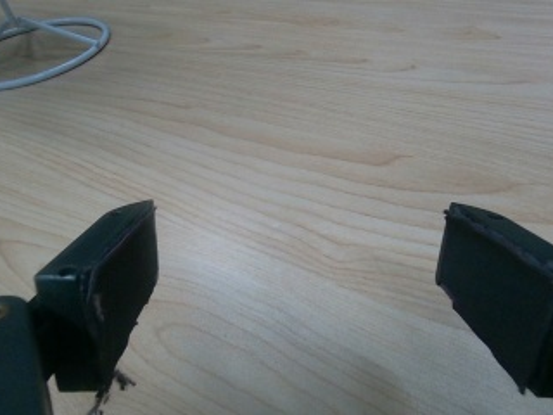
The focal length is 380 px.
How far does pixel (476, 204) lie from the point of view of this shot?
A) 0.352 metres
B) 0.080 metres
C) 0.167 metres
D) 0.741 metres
C) 0.167 metres
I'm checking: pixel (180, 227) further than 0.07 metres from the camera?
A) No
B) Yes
B) Yes
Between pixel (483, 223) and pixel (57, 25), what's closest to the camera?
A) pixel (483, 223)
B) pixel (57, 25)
A) pixel (483, 223)
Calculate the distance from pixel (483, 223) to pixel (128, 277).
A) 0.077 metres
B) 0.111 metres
A) 0.077 metres
